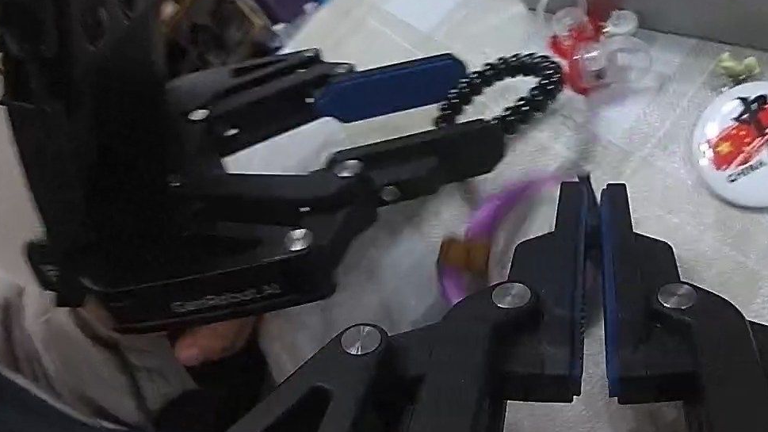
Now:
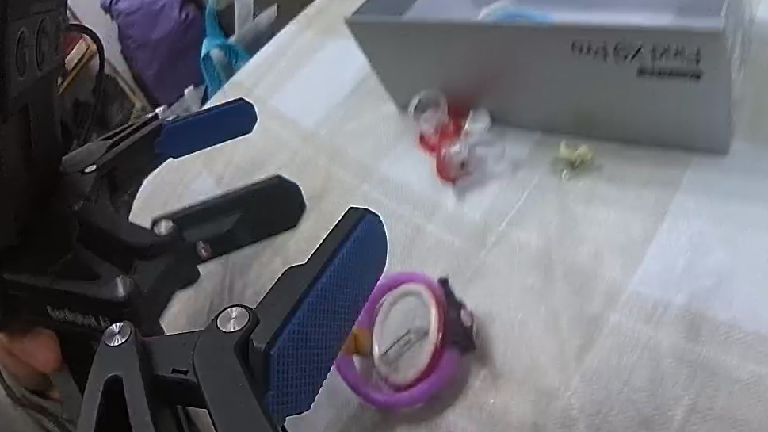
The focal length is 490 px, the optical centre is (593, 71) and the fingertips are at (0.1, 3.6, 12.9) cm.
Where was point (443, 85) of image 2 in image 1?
out of view
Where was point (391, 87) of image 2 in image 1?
out of view
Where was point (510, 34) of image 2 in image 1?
out of view
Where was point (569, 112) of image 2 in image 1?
[733, 16]
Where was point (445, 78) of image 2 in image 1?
out of view
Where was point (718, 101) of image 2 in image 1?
out of view
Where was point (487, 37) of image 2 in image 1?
out of view
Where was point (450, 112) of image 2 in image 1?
[589, 12]
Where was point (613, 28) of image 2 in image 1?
out of view
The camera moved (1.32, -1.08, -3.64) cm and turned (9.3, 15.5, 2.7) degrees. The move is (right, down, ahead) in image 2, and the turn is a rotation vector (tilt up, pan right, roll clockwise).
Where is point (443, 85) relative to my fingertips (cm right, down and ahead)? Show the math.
In image 1: out of view, so can't triangulate
Estimated depth ≈ 22.6 cm
Right of the camera ≈ -7.2 cm
Down from the camera ≈ 0.7 cm
Offset = (right, down, depth) − fingertips = (-7.2, 0.7, 22.6) − (0.1, 3.6, 12.9) = (-7.3, -2.9, 9.7) cm
Between the fingers? no
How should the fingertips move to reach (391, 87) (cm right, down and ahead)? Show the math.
In image 1: out of view, so can't triangulate
Estimated depth ≈ 24.8 cm
Right of the camera ≈ -10.9 cm
Down from the camera ≈ 0.9 cm
Offset = (right, down, depth) − fingertips = (-10.9, 0.9, 24.8) − (0.1, 3.6, 12.9) = (-11.0, -2.7, 11.9) cm
Between the fingers? no
